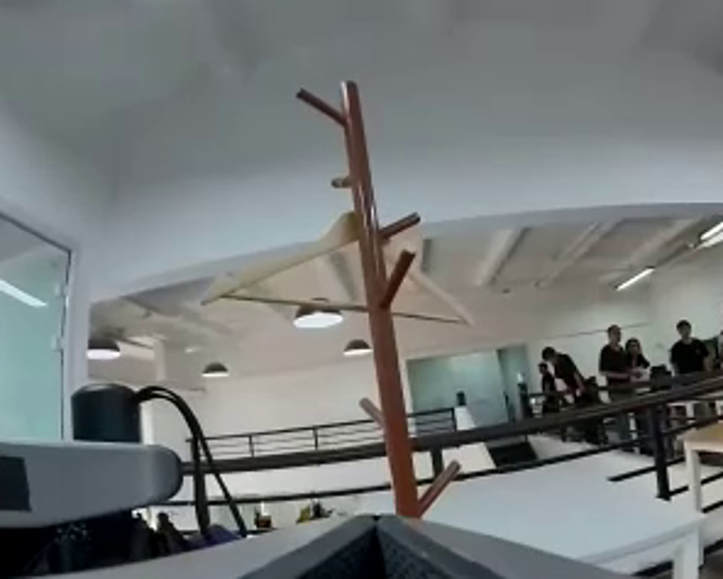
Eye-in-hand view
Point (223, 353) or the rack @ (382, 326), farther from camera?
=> point (223, 353)
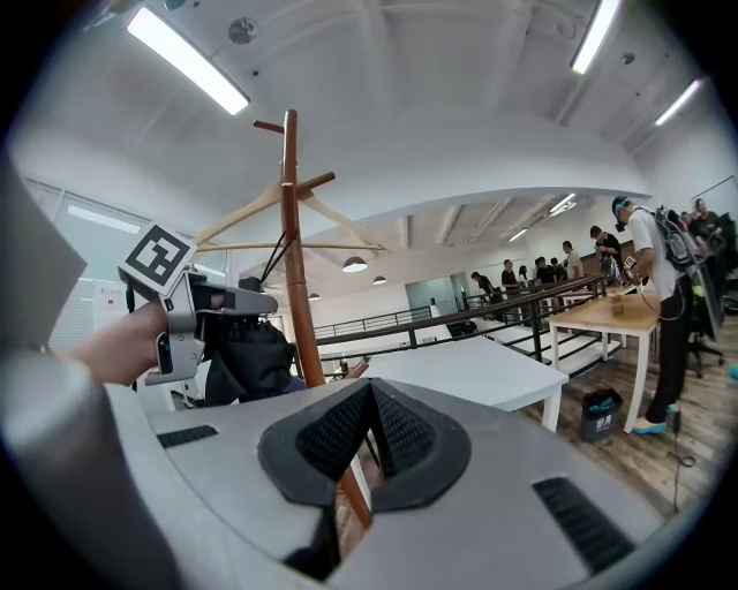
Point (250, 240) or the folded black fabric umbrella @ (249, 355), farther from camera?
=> point (250, 240)
